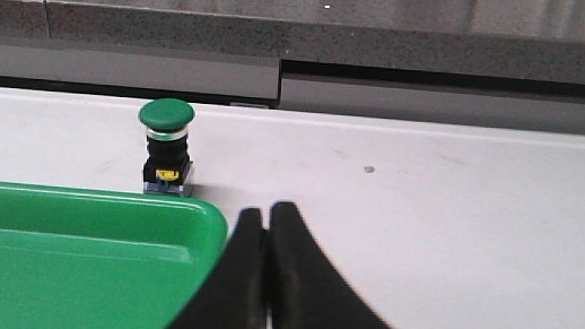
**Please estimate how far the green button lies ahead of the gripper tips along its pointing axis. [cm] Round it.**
Approx. 25 cm.

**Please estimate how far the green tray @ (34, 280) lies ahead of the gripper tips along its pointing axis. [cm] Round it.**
Approx. 18 cm.

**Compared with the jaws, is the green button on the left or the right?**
Left.

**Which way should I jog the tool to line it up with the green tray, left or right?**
Left.

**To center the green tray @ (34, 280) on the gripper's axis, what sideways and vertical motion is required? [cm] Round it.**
Left: 14 cm; down: 15 cm.

